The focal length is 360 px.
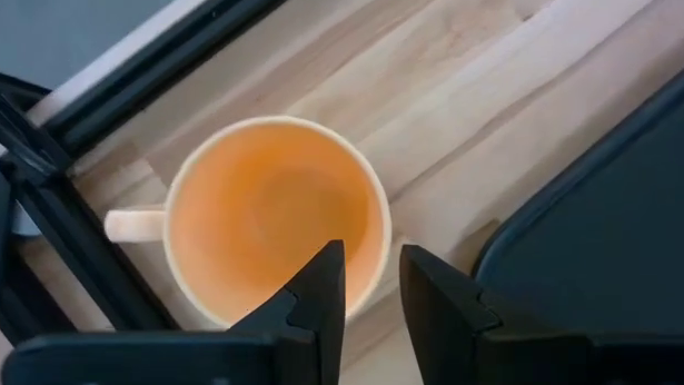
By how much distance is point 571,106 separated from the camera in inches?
9.35

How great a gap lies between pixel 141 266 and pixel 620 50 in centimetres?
34.5

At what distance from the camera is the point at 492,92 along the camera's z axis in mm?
236

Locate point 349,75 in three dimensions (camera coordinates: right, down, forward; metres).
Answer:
(0.005, -0.076, 0.233)

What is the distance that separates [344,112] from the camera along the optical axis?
0.763ft

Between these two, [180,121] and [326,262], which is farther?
[180,121]

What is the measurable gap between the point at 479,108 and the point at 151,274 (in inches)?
9.39

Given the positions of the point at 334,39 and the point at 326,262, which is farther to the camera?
the point at 334,39

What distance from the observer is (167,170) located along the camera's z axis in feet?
0.75

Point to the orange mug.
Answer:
[273, 214]

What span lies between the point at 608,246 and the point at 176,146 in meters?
0.29

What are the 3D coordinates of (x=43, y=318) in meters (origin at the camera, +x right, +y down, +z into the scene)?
(-0.183, 0.077, 0.217)

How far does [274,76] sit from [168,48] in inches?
2.49

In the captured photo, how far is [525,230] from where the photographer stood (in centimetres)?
23.0

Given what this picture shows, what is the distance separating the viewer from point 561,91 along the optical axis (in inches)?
9.34

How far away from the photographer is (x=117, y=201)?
0.23m

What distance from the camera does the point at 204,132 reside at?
0.751ft
